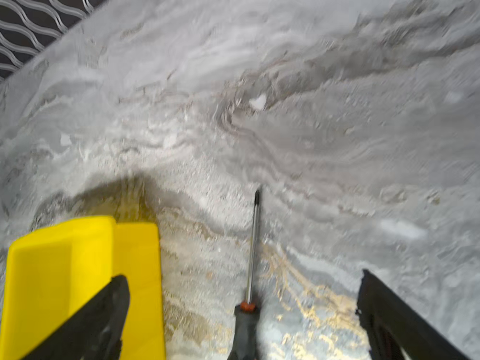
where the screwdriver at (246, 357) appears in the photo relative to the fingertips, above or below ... below
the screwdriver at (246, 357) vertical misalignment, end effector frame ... down: 16 cm
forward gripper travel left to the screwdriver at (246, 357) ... 5 cm
